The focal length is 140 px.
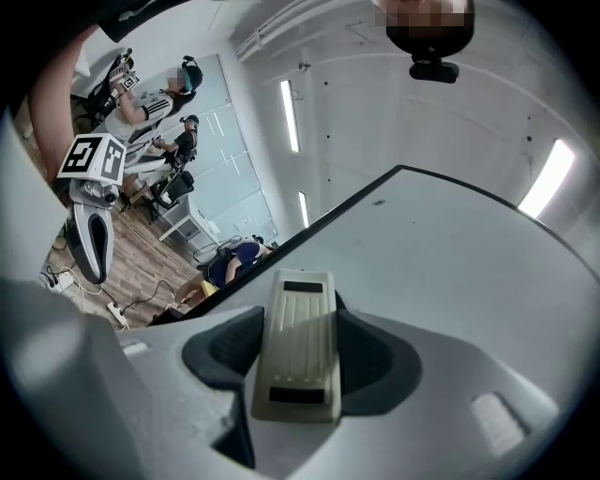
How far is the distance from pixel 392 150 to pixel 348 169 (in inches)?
42.07

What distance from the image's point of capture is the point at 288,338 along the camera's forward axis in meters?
0.082

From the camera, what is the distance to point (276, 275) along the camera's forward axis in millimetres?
111

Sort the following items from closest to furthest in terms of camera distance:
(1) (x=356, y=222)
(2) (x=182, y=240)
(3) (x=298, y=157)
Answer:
(1) (x=356, y=222) → (2) (x=182, y=240) → (3) (x=298, y=157)

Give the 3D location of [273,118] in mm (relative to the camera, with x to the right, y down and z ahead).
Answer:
(-659, -2894, 2763)

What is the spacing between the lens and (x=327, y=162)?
314.3 centimetres

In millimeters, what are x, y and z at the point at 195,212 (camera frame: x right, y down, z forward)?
(-2198, -567, 2544)

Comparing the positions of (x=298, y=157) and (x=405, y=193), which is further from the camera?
(x=298, y=157)

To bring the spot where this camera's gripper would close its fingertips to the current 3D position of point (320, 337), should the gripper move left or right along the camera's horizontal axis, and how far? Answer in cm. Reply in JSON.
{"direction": "right", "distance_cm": 2.0}

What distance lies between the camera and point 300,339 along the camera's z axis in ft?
0.269

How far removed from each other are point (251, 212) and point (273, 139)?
215.6 cm

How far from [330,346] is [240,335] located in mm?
57

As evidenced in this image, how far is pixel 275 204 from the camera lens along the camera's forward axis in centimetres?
498.9

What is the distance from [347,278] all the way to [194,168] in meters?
3.756

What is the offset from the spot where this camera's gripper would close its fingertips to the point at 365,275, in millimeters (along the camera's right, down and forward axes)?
(78, -13, 41)

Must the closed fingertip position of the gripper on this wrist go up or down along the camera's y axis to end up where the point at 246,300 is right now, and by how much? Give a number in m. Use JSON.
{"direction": "down", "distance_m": 0.021}

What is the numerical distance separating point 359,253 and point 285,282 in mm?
107

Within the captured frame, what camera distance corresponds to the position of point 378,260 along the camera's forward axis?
0.510 feet

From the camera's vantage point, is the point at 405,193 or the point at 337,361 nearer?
the point at 337,361

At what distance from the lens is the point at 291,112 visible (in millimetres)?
1863

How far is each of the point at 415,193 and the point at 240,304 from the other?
1.154 ft

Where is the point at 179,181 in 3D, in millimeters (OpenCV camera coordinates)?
(-2404, -1153, 2195)

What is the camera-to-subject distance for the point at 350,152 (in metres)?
2.621

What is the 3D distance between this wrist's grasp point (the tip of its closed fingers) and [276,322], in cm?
2.0

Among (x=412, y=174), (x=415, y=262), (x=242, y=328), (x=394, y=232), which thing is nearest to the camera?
(x=242, y=328)

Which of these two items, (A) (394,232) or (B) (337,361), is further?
(A) (394,232)

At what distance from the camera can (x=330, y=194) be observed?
3784mm
